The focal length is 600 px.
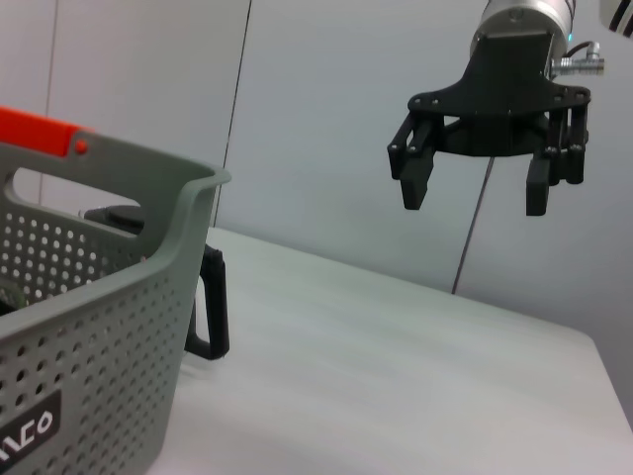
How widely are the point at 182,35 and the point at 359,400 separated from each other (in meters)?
0.613

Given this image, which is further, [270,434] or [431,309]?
[431,309]

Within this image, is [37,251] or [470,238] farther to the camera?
[470,238]

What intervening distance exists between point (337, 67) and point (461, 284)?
360mm

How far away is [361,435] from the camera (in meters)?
0.469

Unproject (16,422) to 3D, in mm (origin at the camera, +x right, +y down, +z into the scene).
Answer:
(-110, 68, 228)

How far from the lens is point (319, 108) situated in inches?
34.82

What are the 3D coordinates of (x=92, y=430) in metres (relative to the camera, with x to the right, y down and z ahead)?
(-0.102, 0.089, 0.284)

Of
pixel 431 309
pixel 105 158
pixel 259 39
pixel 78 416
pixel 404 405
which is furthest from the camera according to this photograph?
pixel 259 39

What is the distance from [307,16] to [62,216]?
56.4cm

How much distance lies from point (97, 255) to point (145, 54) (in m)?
0.575

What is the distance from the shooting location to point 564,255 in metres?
0.834

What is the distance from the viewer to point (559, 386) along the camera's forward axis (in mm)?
638

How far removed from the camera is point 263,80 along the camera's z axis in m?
0.899

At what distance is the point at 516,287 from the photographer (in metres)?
0.858

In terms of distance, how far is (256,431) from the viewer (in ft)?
1.463

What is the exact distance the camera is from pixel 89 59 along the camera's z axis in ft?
3.046

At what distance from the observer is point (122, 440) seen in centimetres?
31.8

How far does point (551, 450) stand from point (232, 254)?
47.3 cm

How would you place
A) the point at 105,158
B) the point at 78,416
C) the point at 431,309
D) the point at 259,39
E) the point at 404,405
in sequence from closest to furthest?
the point at 78,416 < the point at 105,158 < the point at 404,405 < the point at 431,309 < the point at 259,39

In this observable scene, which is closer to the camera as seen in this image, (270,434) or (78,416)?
(78,416)

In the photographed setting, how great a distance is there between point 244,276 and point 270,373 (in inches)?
9.49

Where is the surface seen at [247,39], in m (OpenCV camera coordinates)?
(-0.092, -0.298, 0.893)
